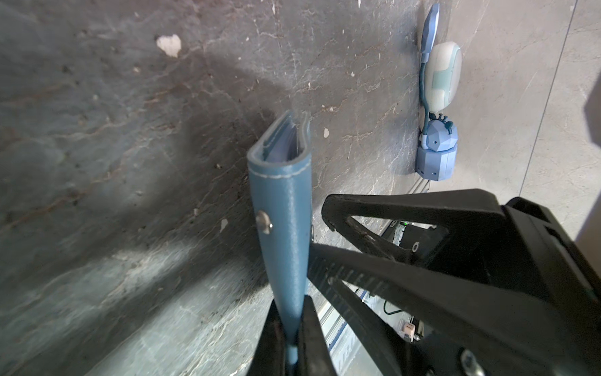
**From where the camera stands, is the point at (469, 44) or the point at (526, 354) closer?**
The point at (526, 354).

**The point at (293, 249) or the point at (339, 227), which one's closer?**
The point at (293, 249).

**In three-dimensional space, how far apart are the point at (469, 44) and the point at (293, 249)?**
About 25.0 inches.

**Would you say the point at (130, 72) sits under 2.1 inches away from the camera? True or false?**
False.

